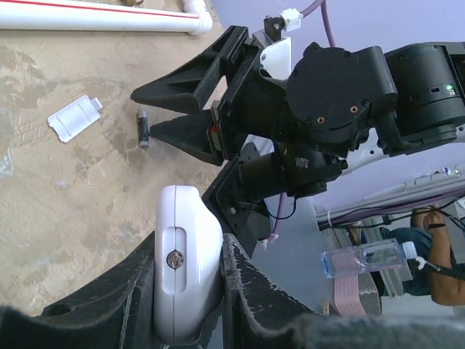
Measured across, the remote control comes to 0.8 inches.
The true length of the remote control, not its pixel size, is 2.0 inches.
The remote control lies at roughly 4.5 inches from the camera.
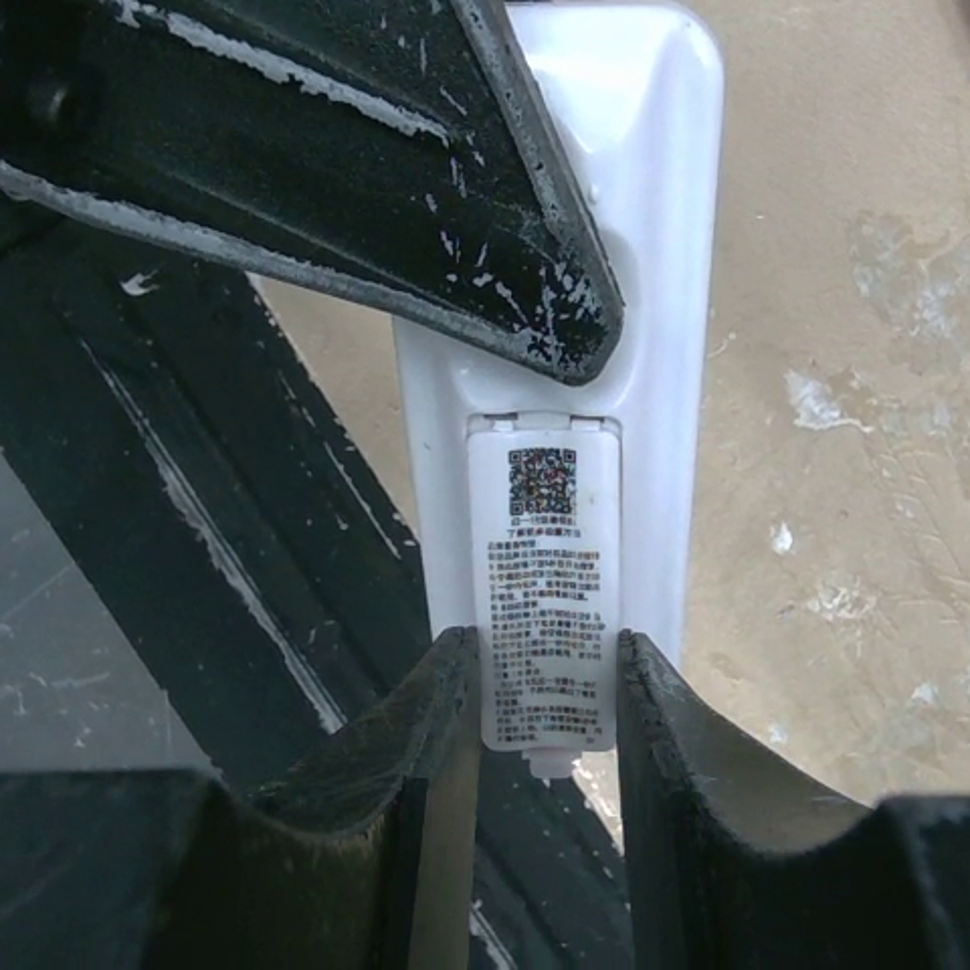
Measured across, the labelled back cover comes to 0.9 inches.
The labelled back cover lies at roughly 5.5 inches from the camera.
